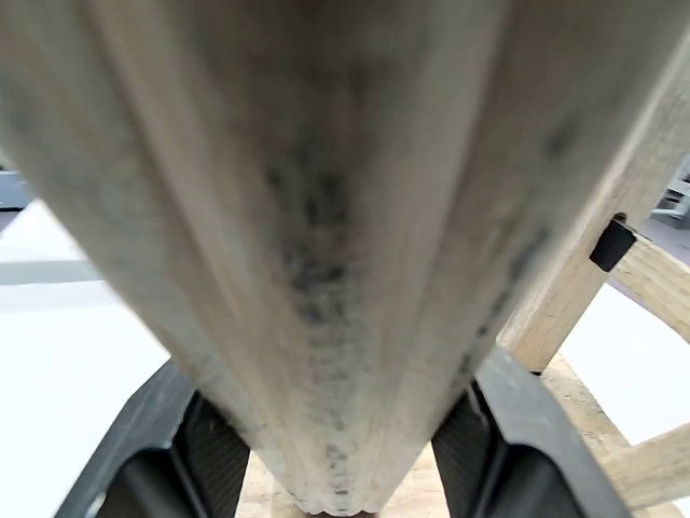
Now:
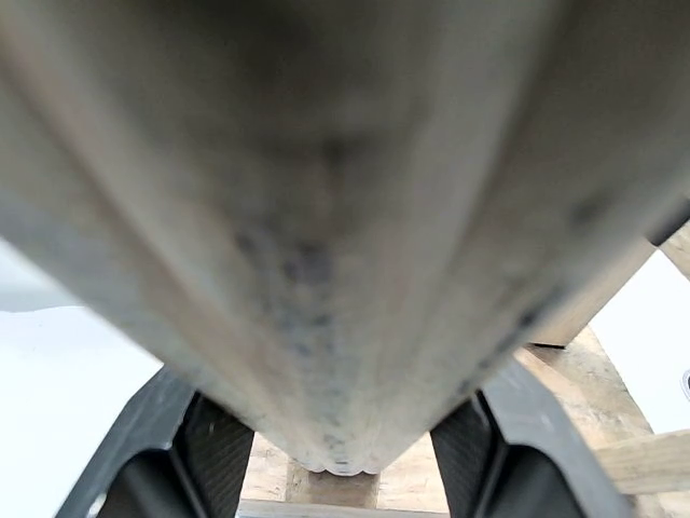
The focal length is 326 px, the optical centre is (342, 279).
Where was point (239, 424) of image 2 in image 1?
on the gripper
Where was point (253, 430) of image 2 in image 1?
on the gripper
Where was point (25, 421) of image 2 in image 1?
out of view
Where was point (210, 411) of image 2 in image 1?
on the gripper
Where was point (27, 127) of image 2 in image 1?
out of view
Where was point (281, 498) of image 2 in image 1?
out of view
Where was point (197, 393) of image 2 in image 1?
on the gripper
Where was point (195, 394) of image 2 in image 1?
on the gripper
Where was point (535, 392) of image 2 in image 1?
on the gripper
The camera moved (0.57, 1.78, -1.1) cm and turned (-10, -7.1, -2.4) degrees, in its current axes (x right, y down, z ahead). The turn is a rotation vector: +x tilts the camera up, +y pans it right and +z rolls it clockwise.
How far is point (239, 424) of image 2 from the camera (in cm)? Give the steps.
Match in image 1: it moves with the camera, so can't triangulate
Estimated depth ≈ 7.4 cm
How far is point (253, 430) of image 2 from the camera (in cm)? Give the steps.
Match in image 1: it moves with the camera, so can't triangulate
Estimated depth ≈ 7.8 cm
